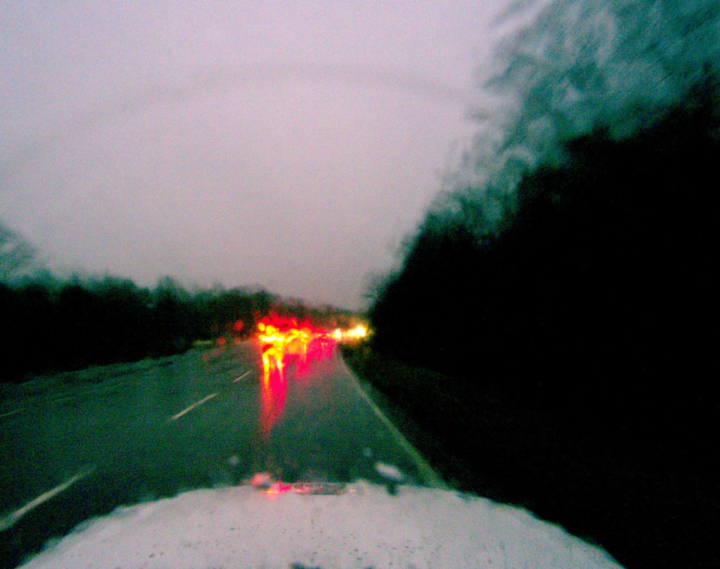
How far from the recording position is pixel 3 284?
25419 millimetres

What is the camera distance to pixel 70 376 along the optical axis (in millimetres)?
14278

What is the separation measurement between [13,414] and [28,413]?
0.80ft

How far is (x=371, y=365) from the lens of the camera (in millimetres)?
18139

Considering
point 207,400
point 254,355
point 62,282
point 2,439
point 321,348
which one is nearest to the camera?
point 2,439

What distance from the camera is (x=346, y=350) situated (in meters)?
34.5

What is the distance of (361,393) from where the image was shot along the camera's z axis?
10.7 meters

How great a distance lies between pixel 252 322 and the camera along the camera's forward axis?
7284 centimetres

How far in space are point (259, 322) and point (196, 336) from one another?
39.6 m

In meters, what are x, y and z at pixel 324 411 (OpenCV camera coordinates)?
(-0.72, 2.51, 7.86)

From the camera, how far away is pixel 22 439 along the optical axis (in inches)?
208

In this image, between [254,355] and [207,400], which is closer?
[207,400]

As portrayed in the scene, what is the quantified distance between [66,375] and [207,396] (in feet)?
30.6

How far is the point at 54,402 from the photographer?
8209 millimetres

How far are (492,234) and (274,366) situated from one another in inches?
947

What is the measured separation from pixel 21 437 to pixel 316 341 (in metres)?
41.3

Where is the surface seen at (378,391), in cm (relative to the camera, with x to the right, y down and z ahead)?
(48, 297, 1123)

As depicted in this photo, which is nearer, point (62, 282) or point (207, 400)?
point (207, 400)

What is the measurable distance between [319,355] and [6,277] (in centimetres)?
3014

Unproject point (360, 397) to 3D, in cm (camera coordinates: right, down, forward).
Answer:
(-3, 273, 970)

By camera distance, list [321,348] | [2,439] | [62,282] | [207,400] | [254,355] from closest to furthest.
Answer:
1. [2,439]
2. [207,400]
3. [62,282]
4. [321,348]
5. [254,355]

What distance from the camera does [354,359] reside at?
79.3 feet
